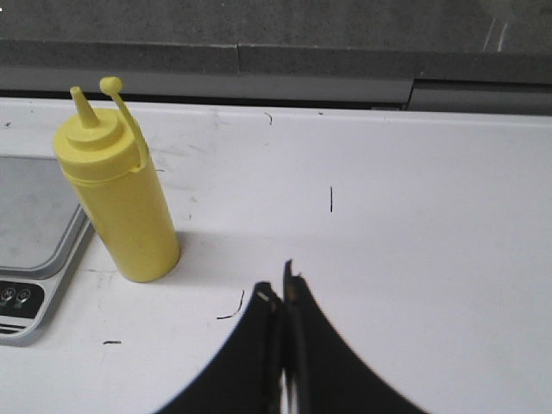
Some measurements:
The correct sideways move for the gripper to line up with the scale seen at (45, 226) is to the left.
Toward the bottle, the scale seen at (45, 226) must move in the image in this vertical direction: up.
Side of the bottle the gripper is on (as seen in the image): right
